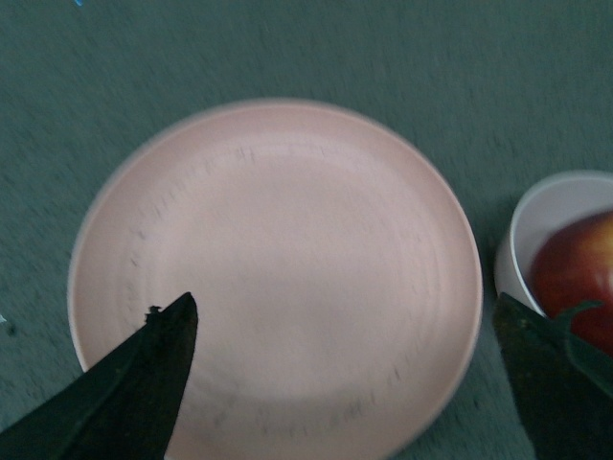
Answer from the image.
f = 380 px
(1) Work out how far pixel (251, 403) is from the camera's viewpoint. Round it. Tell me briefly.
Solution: Looks like 0.20 m.
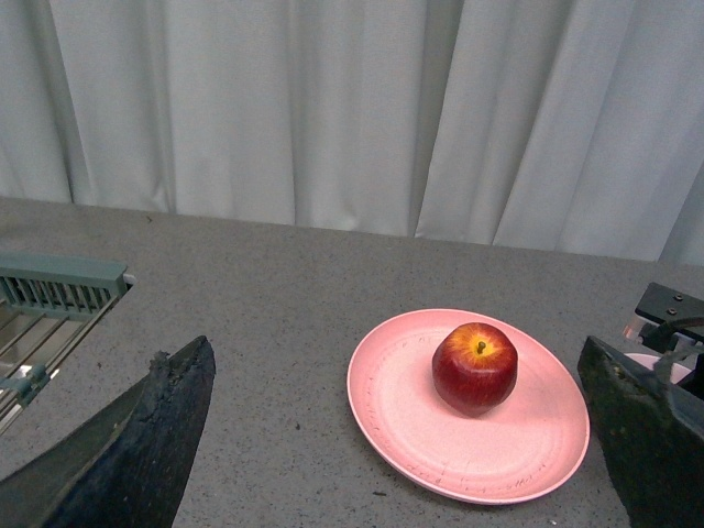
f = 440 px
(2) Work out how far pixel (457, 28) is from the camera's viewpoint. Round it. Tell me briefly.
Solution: Looks like 0.57 m.
